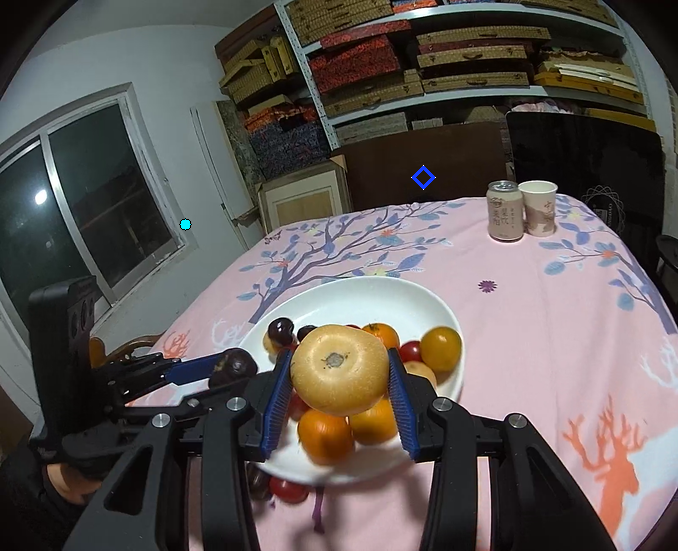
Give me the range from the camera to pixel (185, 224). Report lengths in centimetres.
126.3 centimetres.
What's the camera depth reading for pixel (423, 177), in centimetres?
116.5 centimetres.
